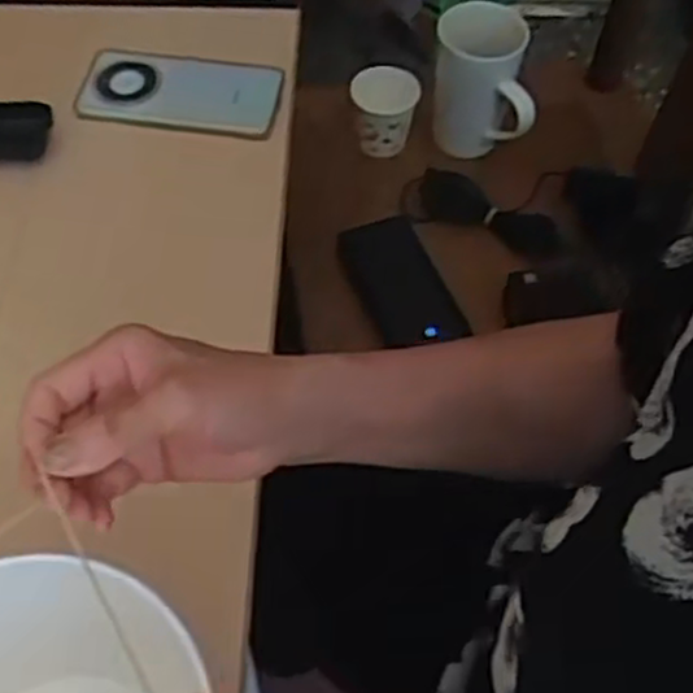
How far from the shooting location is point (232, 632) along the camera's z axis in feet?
1.960

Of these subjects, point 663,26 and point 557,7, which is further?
point 557,7

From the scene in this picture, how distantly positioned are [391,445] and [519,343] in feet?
0.294

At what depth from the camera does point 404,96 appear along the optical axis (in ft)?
3.440

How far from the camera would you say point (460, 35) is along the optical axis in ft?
3.312

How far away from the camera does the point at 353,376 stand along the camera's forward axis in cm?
49.8

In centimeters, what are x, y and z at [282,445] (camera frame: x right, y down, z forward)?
(-3.1, 4.8, 48.3)

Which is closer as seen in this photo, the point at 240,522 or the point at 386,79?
the point at 240,522

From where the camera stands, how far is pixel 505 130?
1.098 metres

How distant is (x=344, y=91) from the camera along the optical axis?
110.9 cm

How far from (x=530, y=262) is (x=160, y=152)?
1.255 feet

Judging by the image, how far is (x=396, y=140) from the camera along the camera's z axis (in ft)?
3.565

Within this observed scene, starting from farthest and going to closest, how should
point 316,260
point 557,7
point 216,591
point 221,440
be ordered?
point 557,7 > point 316,260 > point 216,591 > point 221,440

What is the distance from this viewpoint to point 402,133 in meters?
1.080

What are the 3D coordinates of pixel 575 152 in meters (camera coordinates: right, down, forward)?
(0.274, -0.233, 1.207)

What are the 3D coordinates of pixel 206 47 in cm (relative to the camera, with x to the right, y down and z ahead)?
(-12.4, -26.6, 87.0)

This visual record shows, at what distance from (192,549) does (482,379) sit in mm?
235

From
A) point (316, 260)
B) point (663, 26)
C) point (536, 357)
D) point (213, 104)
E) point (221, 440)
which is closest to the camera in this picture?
point (221, 440)

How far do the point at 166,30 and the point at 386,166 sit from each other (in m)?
0.327

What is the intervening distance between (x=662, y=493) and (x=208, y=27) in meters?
0.680

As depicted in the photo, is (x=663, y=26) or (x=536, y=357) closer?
(x=536, y=357)

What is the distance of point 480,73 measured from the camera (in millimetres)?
1028

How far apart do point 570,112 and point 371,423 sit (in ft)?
2.664
